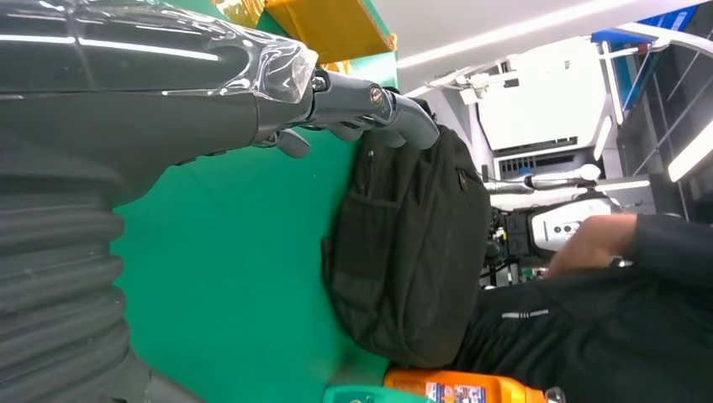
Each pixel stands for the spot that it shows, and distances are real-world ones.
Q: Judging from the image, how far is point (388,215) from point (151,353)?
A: 34.3 centimeters
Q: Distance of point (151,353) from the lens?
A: 26.9 centimeters
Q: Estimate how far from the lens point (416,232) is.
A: 51.4 centimeters
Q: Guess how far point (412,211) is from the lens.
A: 52.6 centimeters
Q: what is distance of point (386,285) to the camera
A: 50.1 centimeters
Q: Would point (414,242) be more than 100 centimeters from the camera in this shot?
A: No
